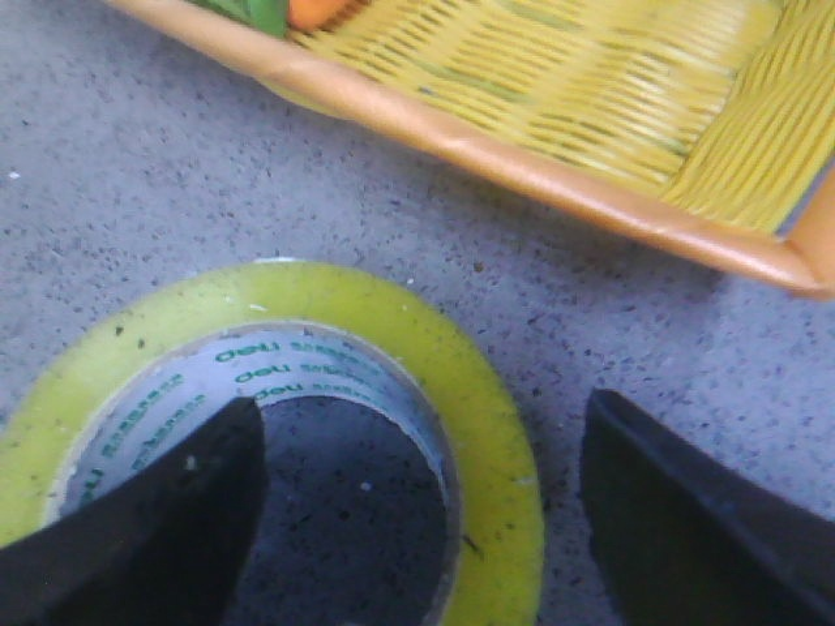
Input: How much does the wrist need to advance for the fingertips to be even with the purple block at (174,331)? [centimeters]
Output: The camera can't see the purple block from here.
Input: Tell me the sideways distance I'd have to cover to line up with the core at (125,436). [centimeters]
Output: Left: 6.0 centimetres
